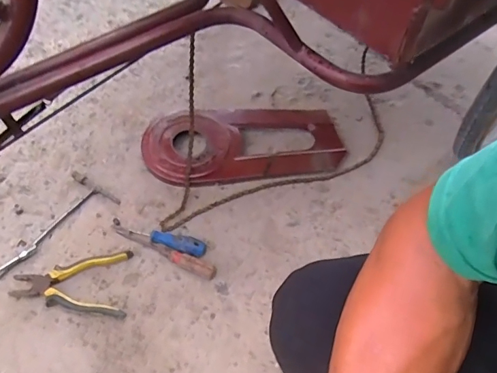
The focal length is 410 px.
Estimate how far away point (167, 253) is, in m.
0.720
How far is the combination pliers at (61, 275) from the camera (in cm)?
68.9
